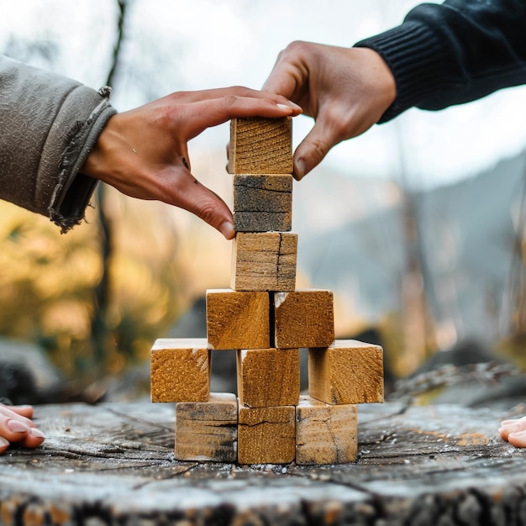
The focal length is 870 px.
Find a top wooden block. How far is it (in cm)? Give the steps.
Position in the image: (260, 145)
Edge pixels: (228, 150), (291, 141)
Size in pixels = sqrt((291 - 228)^2 + (150 - 141)^2) = 64 px
Real size ≈ 5.5 cm
Depth = focal length * real size / size in pixels = 870 * 5.5 / 64 = 74.8 cm
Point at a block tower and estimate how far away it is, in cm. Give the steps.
Position in the image: (267, 334)
Edge pixels: (260, 120), (270, 463)
Size in pixels = sqrt((270 - 260)^2 + (463 - 120)^2) = 343 px
Real size ≈ 29.7 cm
Depth = focal length * real size / size in pixels = 870 * 29.7 / 343 = 75.3 cm
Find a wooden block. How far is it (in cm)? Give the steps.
Position in the image: (346, 372)
Edge pixels: (308, 373), (382, 372)
Size in pixels = sqrt((382 - 308)^2 + (373 - 372)^2) = 74 px
Real size ≈ 6.4 cm
Depth = focal length * real size / size in pixels = 870 * 6.4 / 74 = 75.2 cm
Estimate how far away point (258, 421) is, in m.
0.752
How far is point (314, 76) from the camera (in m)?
0.882
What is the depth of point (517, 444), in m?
0.765
